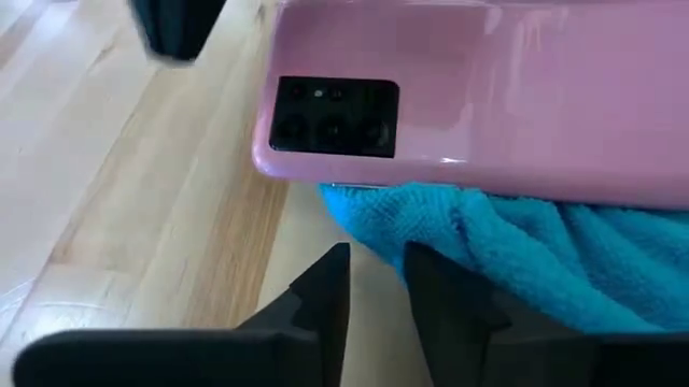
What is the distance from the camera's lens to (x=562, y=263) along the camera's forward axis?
3.79 inches

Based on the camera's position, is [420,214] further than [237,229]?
No

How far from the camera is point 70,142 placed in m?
0.172

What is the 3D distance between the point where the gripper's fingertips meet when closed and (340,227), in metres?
0.022

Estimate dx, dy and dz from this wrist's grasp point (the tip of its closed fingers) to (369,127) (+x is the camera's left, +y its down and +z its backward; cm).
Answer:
(0.3, -4.1, 0.0)

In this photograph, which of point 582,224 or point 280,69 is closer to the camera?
point 582,224

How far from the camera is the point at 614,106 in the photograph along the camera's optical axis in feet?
0.332

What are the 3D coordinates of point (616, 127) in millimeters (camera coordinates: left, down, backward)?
(-78, -20, -100)

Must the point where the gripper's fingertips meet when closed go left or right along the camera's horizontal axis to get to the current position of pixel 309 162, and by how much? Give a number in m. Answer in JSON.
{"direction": "left", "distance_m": 0.022}

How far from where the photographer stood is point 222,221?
13.4cm

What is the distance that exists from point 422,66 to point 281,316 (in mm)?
89

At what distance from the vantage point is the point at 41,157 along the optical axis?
0.556 ft

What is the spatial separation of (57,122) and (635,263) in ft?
0.828

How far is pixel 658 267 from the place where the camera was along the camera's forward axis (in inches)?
3.56

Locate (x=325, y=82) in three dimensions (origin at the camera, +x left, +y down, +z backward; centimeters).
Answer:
(0.7, -3.8, -11.5)

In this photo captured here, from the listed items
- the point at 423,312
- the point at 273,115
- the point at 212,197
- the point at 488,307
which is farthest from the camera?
the point at 212,197

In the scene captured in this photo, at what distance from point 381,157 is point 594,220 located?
0.063 meters

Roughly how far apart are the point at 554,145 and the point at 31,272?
0.639 ft

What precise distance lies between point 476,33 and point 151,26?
10.2 cm

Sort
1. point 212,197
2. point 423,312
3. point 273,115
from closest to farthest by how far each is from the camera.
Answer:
point 423,312, point 273,115, point 212,197

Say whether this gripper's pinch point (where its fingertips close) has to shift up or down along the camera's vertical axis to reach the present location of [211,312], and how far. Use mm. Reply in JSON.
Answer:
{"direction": "down", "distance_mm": 20}

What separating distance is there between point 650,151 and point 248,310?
0.426 ft

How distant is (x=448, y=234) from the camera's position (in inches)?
3.77

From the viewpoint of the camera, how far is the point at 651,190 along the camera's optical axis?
0.310 ft

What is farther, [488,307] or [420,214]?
[420,214]

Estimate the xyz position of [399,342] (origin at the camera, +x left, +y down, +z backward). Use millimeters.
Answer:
(-16, 43, -104)

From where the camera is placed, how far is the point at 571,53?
10.7 cm
